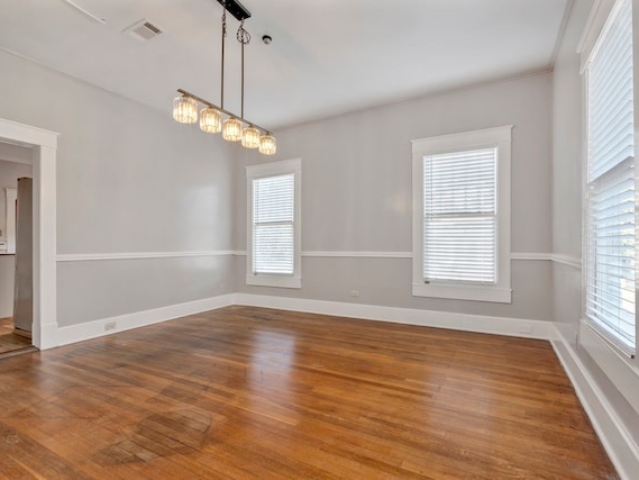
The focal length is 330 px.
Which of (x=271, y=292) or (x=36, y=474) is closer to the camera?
(x=36, y=474)

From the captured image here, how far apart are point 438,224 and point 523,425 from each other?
8.54 ft

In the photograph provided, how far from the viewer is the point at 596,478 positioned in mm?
1538

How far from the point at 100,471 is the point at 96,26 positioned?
3295 mm

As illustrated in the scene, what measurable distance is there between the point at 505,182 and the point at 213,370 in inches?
144

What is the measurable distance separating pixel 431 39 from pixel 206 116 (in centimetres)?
216

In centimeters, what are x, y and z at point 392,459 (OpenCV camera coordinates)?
(37, 110, 168)

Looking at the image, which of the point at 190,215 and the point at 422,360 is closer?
the point at 422,360

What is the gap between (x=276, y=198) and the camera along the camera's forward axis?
5464 millimetres

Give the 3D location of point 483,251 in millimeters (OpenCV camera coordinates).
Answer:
(1944, 132, 3970)

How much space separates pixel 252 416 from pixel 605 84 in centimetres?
286

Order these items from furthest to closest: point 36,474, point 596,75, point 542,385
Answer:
point 542,385, point 596,75, point 36,474

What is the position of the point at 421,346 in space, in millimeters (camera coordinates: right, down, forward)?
(1053, 1098, 3449)

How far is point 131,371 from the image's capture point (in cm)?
285

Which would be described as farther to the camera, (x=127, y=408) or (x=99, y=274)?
(x=99, y=274)

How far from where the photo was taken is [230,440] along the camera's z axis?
6.07 feet

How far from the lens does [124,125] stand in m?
4.17

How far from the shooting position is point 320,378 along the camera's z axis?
2.68m

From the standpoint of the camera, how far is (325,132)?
5023 millimetres

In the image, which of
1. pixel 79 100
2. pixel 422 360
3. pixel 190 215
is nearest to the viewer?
pixel 422 360

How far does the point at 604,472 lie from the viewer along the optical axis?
157 cm

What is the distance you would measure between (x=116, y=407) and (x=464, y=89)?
15.4 ft

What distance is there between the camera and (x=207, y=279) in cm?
535
